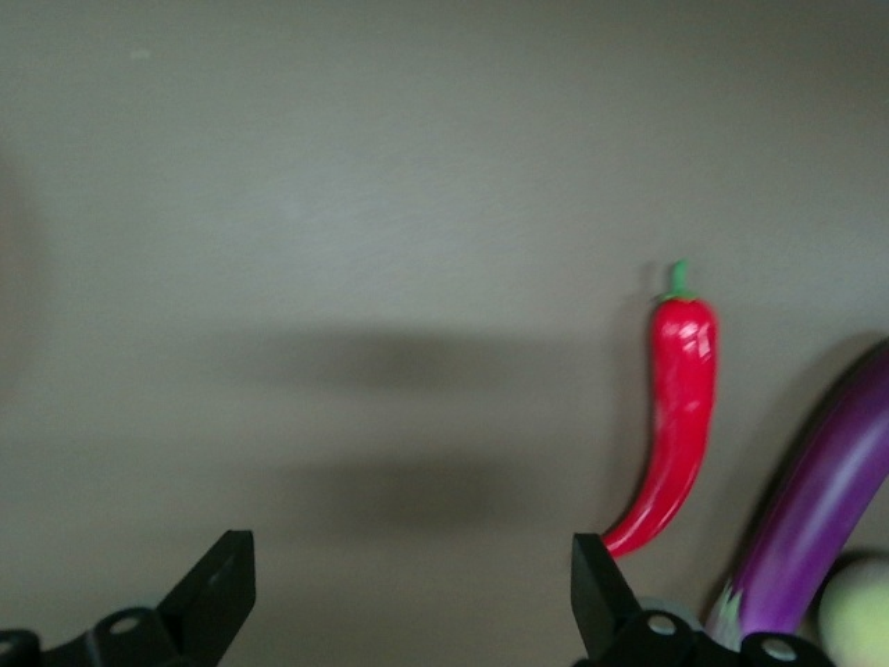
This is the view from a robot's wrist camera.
Suppose I mirror this picture across its vertical axis. Would the red chili pepper seen at [684, 323] then appear on the right or left?
Answer:
left
Which direction, left or right from the camera's perspective, does the red chili pepper seen at [684, 323] travel if someone pushes it directly toward the purple eggplant?
Answer:
right
Which of the purple eggplant or the red chili pepper seen at [684, 323] leaves more empty space between itself and the top of the image?
Answer:
the purple eggplant
If the photo were read like a map with north at the top, which of the purple eggplant or the red chili pepper seen at [684, 323] would be further north?
Answer:
the red chili pepper
Swiping the purple eggplant away from the gripper: left or right, from the camera's view?
Answer:
right
